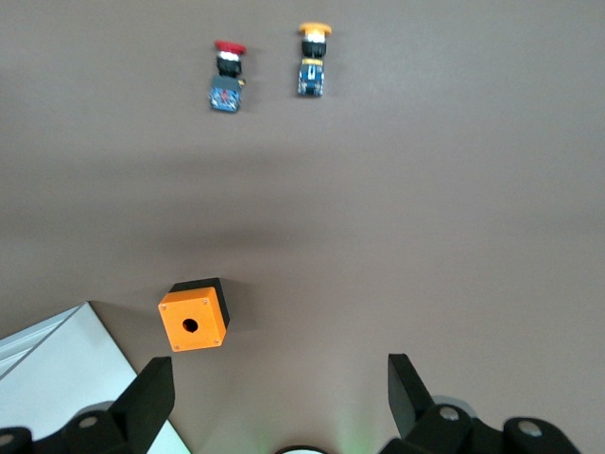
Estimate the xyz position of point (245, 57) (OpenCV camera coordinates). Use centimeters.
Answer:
(-7.4, -21.3, 45.3)

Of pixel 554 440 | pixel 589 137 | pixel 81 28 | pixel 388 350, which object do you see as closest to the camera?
pixel 554 440

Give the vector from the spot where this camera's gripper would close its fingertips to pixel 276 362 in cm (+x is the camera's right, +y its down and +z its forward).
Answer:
(-3.5, 15.9, 43.0)

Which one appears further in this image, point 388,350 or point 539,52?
point 388,350

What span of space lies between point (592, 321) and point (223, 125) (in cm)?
62.7

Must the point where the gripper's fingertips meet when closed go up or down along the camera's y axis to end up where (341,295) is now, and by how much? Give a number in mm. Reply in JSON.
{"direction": "down", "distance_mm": 42}

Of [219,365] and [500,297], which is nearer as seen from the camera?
[500,297]

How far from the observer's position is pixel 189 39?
1.465 feet

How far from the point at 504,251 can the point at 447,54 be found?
0.285 meters

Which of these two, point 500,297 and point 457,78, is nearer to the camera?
point 457,78

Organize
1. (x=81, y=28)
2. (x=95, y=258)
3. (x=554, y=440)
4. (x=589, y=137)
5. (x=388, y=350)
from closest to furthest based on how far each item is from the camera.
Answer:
(x=554, y=440), (x=81, y=28), (x=589, y=137), (x=95, y=258), (x=388, y=350)

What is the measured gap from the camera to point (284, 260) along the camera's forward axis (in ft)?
1.765

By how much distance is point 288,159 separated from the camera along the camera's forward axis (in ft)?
1.615

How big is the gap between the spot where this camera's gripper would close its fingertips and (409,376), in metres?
0.060

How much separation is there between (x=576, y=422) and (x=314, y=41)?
74.4 cm

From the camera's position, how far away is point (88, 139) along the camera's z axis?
0.485m

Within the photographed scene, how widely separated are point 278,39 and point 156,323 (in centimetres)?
44.8

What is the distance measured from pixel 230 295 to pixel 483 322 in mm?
395

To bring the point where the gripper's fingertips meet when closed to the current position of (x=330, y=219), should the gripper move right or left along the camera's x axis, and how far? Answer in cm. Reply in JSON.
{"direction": "right", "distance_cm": 4.7}

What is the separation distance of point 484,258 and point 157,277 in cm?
48.6

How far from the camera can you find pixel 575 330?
0.570m

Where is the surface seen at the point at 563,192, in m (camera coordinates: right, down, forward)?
(0.359, -0.050, 0.502)

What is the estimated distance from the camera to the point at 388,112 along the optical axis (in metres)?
0.472

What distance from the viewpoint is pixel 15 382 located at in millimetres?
403

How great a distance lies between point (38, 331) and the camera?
0.523 meters

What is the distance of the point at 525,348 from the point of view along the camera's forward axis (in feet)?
1.908

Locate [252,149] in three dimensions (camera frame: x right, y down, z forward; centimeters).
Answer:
(-6.9, -10.5, 48.8)
